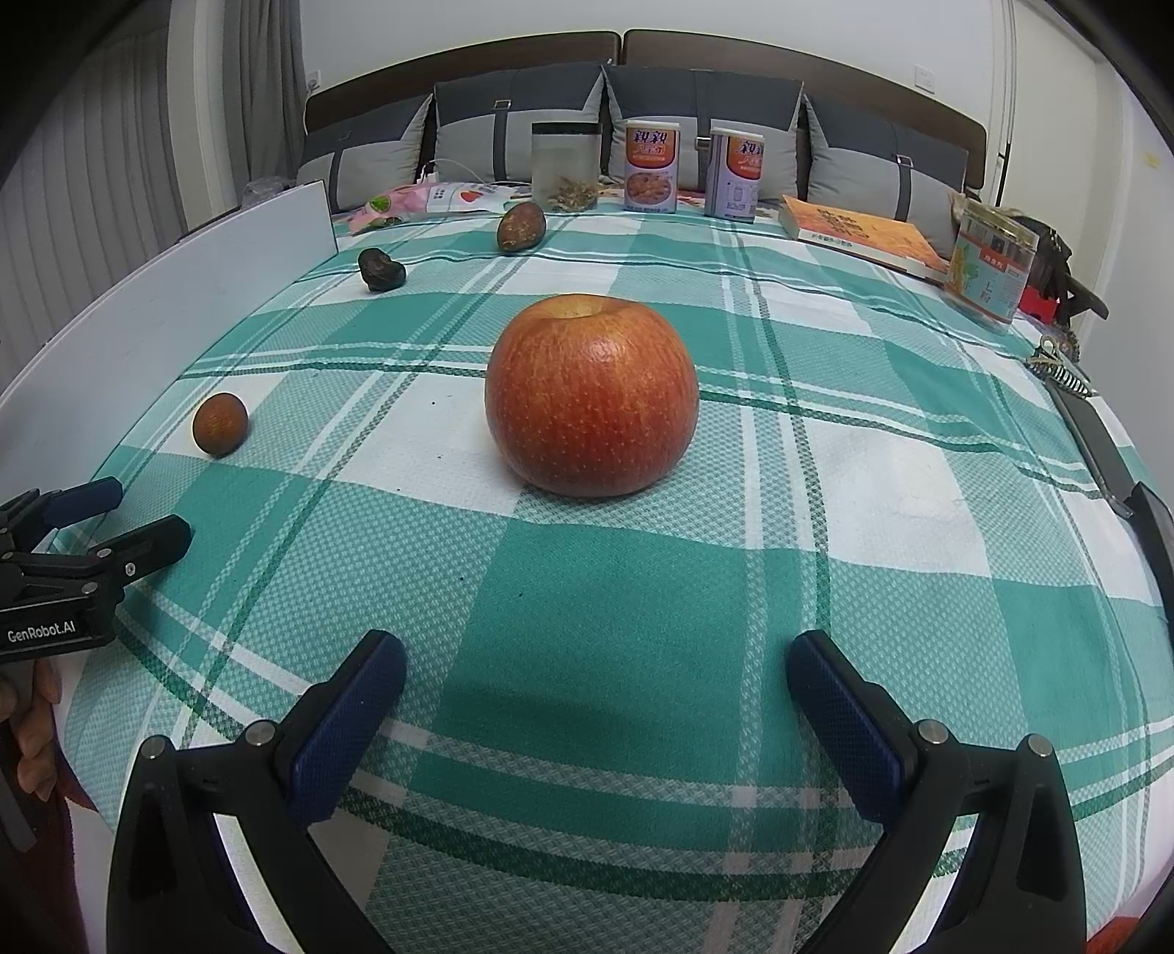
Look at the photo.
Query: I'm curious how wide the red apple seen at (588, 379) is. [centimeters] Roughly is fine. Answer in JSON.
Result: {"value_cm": 6}
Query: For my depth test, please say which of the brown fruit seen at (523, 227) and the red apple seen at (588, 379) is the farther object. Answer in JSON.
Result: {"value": "brown fruit"}
